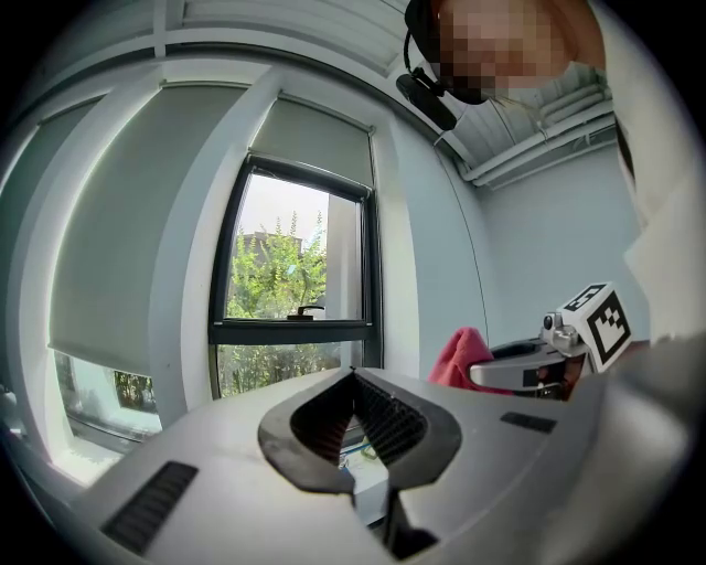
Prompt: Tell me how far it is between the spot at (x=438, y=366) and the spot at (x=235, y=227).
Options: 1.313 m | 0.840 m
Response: 0.840 m

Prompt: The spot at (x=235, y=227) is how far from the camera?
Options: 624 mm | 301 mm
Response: 624 mm

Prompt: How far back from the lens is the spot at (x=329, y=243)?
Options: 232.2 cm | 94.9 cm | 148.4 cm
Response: 94.9 cm

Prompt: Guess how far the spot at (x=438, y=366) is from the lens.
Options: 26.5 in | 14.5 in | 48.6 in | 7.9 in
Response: 7.9 in

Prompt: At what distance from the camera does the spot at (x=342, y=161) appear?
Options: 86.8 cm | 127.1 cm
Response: 86.8 cm

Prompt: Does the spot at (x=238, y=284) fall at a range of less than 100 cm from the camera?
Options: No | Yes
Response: Yes

